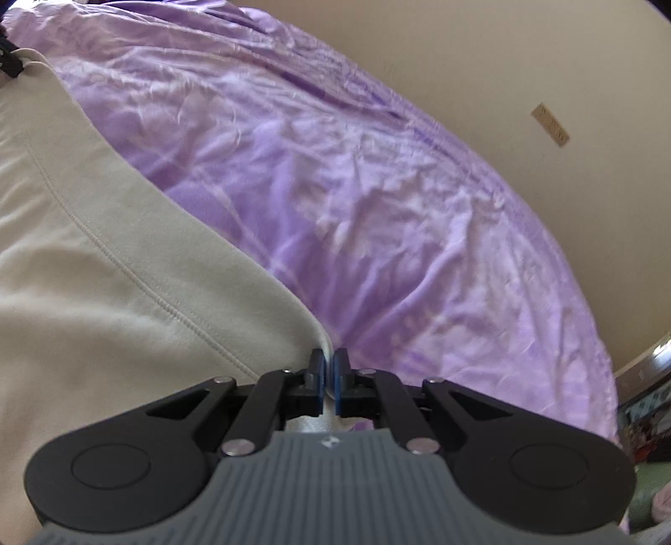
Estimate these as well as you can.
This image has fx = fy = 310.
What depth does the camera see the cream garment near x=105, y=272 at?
The camera is 12.2 cm from the cream garment near x=105, y=272.
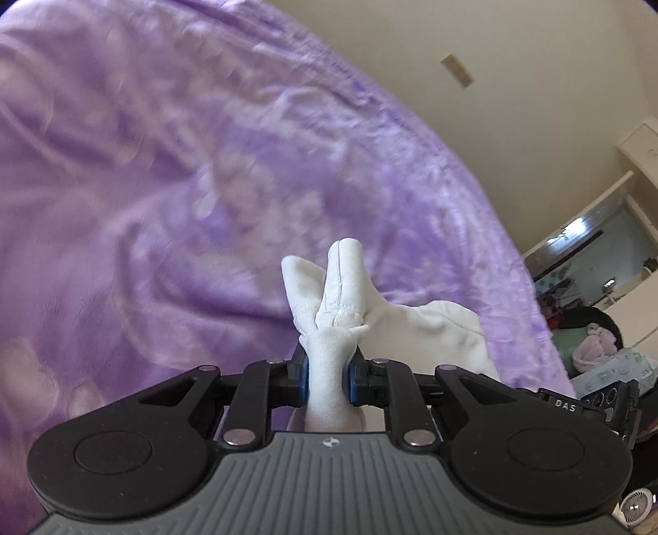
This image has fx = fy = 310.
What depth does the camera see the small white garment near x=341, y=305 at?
The camera is 15.6 cm from the small white garment near x=341, y=305.
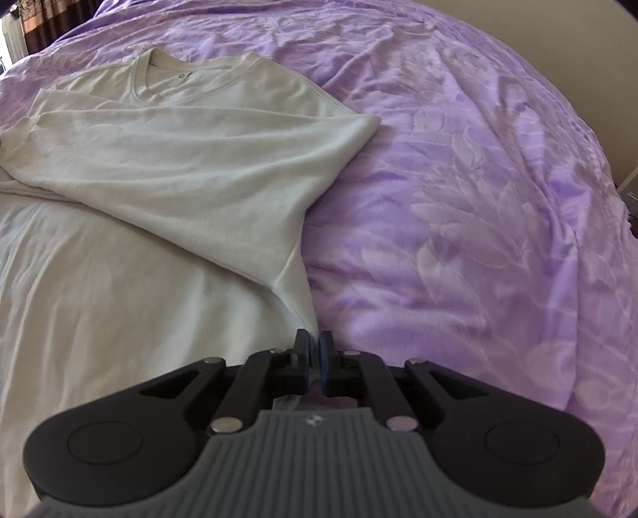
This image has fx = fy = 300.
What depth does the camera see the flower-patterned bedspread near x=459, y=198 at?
The camera is 21.2 cm from the flower-patterned bedspread near x=459, y=198.
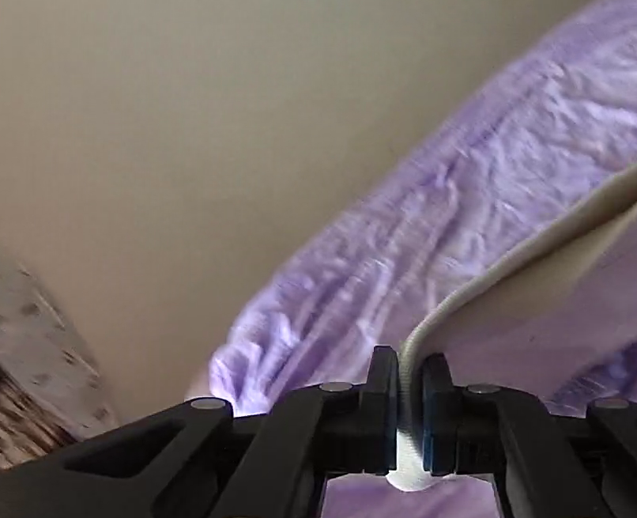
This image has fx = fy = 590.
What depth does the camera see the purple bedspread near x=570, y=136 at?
The camera is 91.4 cm from the purple bedspread near x=570, y=136.
